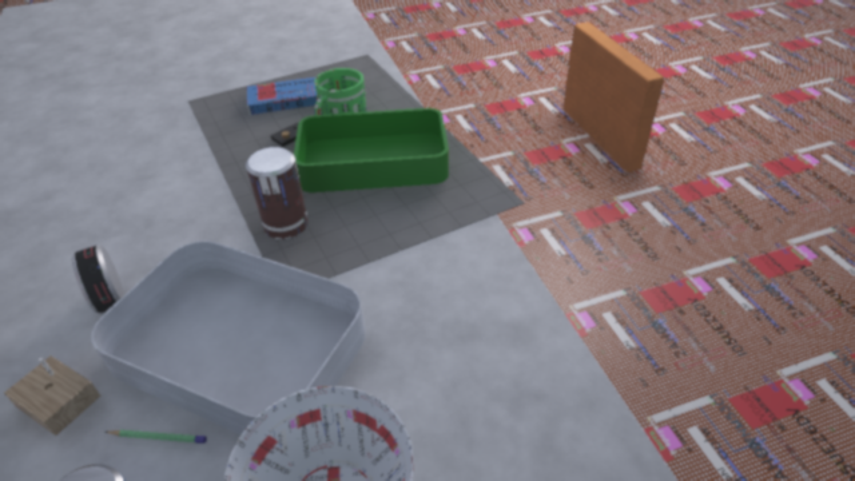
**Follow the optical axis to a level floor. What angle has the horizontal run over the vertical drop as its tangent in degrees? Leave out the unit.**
48

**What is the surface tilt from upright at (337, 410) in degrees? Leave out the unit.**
24

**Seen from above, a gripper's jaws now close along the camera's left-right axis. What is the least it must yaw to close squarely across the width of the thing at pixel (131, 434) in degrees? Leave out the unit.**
83

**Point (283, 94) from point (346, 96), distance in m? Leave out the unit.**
0.175

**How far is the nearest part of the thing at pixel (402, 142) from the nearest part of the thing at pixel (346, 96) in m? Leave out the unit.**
0.008

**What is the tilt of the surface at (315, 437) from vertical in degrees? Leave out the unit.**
29

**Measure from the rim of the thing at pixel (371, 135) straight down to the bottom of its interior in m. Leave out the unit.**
0.047

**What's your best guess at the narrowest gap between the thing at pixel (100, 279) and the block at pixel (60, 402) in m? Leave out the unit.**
0.072

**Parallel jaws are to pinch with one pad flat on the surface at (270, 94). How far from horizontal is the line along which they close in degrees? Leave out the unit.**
90

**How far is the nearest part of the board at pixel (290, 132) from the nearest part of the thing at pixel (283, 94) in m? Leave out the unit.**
0.065

